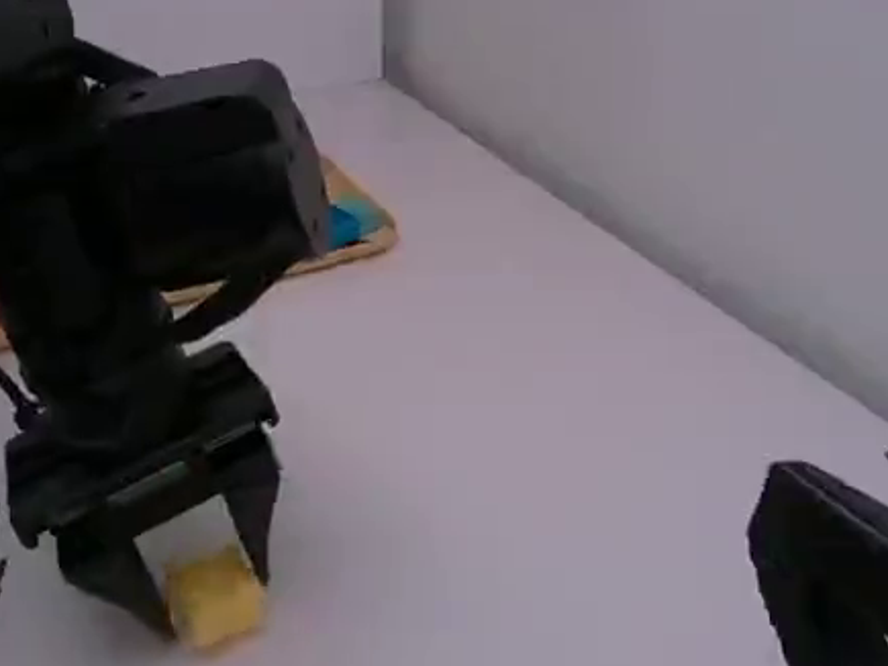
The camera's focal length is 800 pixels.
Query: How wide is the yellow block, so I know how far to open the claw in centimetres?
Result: 4
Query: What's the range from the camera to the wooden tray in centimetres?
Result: 65
